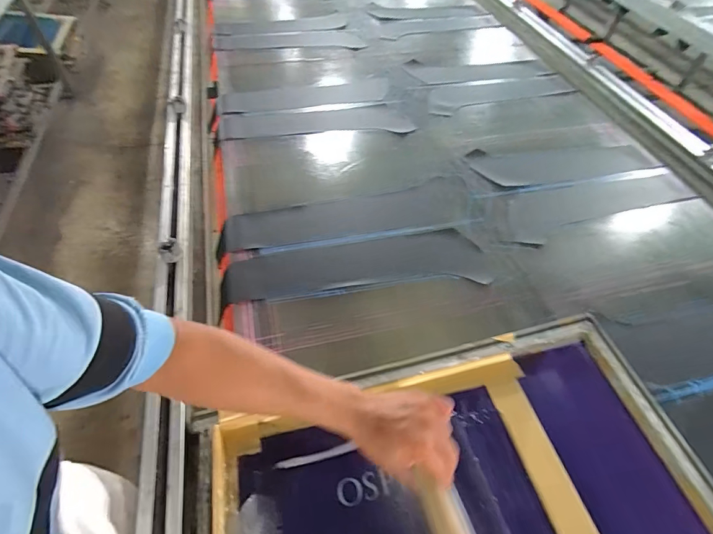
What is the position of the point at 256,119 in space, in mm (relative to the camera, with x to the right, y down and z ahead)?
(-272, -400, 1029)

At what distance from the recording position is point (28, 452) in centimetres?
25.0

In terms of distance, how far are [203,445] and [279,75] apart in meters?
1.119

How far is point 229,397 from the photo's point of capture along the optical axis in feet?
1.227

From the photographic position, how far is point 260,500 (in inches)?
19.12

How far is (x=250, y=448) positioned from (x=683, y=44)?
2.477 metres

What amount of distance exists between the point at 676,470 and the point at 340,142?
90.1 cm

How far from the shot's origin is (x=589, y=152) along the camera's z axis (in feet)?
3.244

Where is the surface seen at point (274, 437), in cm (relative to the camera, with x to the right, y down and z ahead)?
(-11.7, 24.2, 53.8)

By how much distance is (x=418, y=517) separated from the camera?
0.469m

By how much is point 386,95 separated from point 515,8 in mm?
881

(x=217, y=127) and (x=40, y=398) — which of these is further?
(x=217, y=127)

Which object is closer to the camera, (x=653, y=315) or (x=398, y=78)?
(x=653, y=315)

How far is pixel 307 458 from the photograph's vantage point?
517mm

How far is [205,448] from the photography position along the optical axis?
20.15 inches

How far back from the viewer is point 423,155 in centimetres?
99.1

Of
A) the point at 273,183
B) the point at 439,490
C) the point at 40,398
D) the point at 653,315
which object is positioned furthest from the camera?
the point at 273,183

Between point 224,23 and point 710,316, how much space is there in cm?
170.9

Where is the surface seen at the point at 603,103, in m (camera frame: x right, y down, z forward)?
(0.752, -0.499, 1.155)

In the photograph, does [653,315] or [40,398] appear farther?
[653,315]

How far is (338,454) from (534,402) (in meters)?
0.292

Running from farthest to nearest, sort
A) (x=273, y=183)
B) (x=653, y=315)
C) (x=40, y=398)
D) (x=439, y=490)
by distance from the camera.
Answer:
(x=273, y=183)
(x=653, y=315)
(x=439, y=490)
(x=40, y=398)

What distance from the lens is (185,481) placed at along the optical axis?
0.493 m
